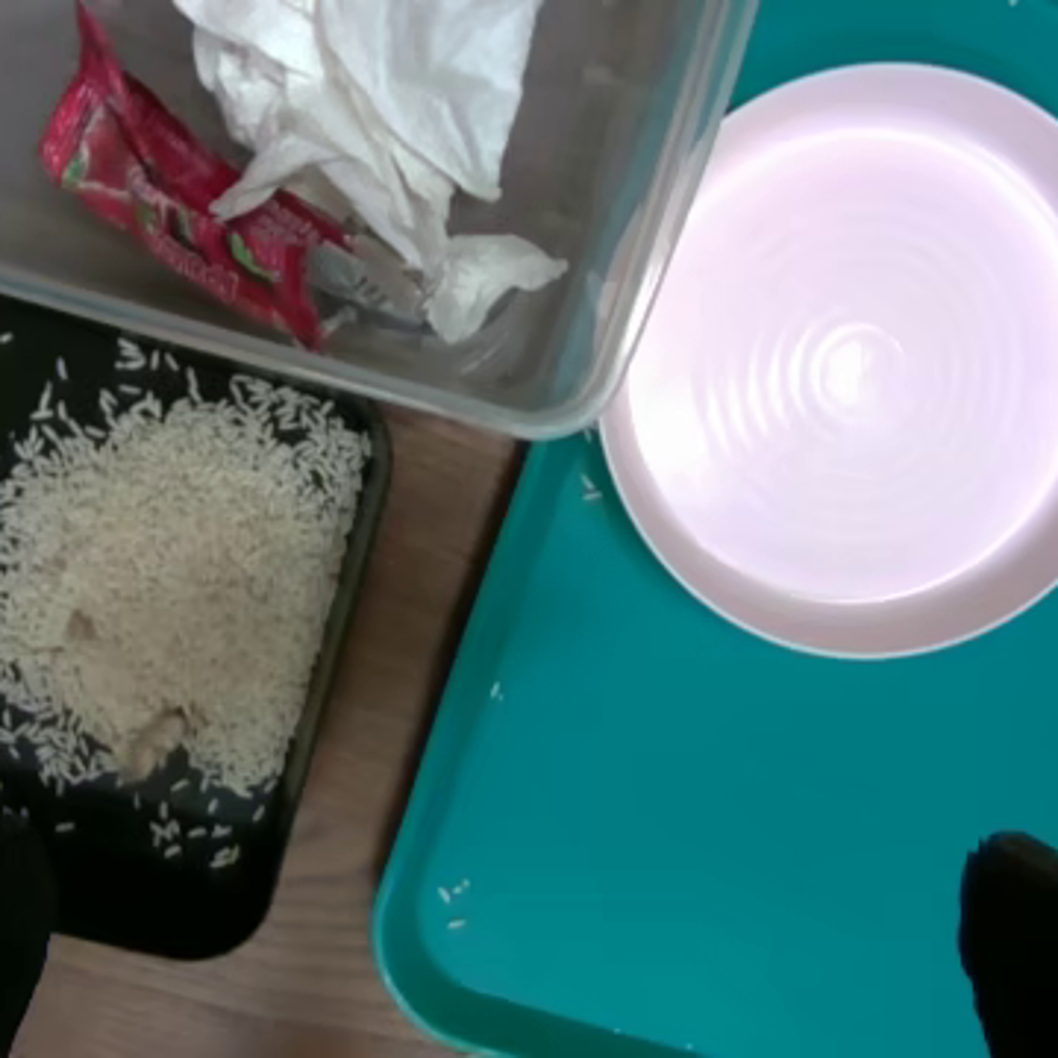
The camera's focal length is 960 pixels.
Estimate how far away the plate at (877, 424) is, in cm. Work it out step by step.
True size ≈ 18.9 cm
Edge pixels: (790, 644), (1012, 93)
Apparent size = √((1012 − 790)² + (644 − 93)²) = 594 px
Distance from the camera = focal length × true size / apparent size = 960 × 18.9 / 594 = 30.5 cm
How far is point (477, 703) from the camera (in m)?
0.33
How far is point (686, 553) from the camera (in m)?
0.32
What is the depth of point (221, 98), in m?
0.25
